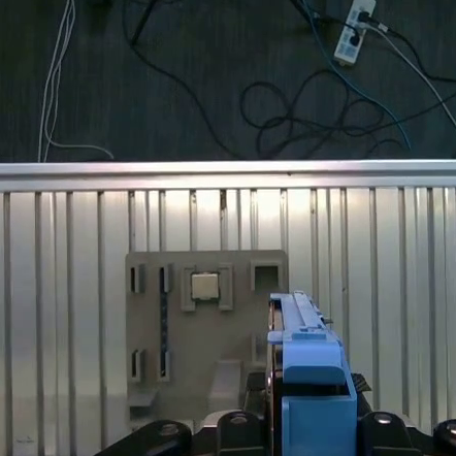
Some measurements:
### Is the power strip at (353, 28)'s center x pixel coordinate less than the small processor chip at (203, 284)'s?
no

### Which side of the small processor chip at (203, 284), left or right in the camera view, faces away from the power strip at (353, 28)?
left

### Towing the small processor chip at (203, 284) and the power strip at (353, 28) away from the lens together, is the small processor chip at (203, 284) the trailing one?
yes

